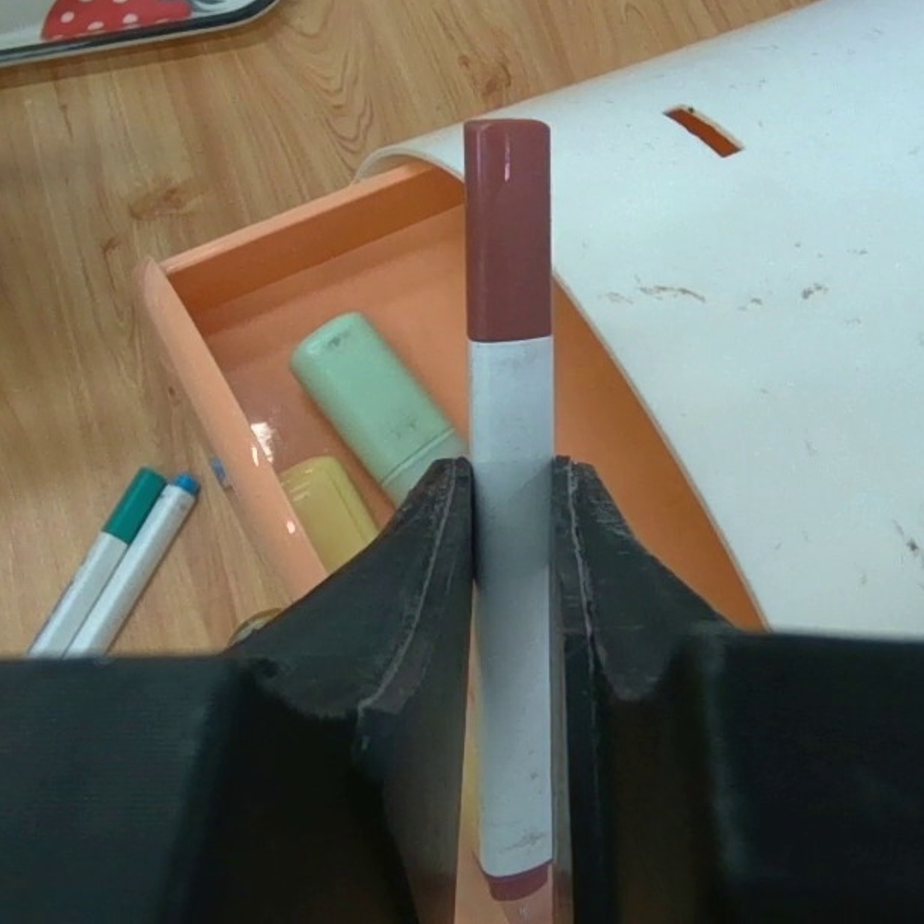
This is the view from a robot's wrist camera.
What's the minimum gripper opening that fits around the brown cap @ 507,142? Use meters.
About 0.012 m, judging by the image.
Whats the length of the brown cap @ 507,142
Use meters.
It comes to about 0.032 m.
What's the depth of the green highlighter in this frame? Use meters.
It's about 0.235 m away.
Taking depth into account, what's the distance between the teal-capped marker @ 144,490 and the green highlighter @ 353,374? Use meters.
Approximately 0.203 m.
Which one is less deep in the scene, the brown cap @ 507,142 or the teal-capped marker @ 144,490?
The brown cap.
